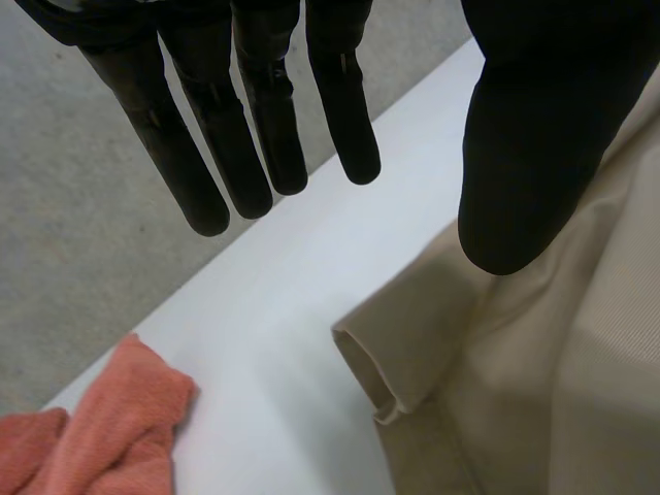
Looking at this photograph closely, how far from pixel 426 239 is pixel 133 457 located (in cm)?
27.4

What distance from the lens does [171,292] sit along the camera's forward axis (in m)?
0.601

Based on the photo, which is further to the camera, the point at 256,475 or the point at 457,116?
the point at 457,116

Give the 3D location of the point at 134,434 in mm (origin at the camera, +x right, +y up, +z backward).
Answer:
(-140, -131, -286)

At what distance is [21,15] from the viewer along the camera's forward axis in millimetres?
459

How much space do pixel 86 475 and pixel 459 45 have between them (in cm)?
83.4

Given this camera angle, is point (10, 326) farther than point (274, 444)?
Yes

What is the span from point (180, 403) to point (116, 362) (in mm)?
73

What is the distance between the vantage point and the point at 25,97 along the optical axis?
475mm

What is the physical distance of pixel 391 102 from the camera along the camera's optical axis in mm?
713

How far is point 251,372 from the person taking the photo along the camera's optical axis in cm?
33.5

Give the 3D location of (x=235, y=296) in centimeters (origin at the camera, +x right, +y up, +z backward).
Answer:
(-10.9, -5.2, -46.4)

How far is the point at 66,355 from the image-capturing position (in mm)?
553

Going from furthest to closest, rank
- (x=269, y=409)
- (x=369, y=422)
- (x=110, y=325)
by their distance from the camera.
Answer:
(x=110, y=325), (x=269, y=409), (x=369, y=422)

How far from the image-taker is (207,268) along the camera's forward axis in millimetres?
602

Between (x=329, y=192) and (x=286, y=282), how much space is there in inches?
7.07

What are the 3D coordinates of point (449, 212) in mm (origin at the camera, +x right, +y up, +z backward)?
(102, 33, -350)

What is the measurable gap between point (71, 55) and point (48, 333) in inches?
14.11

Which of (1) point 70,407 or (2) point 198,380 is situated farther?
(1) point 70,407

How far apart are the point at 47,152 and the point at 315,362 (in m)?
0.441

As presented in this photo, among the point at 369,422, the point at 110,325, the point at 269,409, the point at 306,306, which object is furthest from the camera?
the point at 110,325

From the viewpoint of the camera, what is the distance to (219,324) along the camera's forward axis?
1.424 feet

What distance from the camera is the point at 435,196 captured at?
1.258 feet
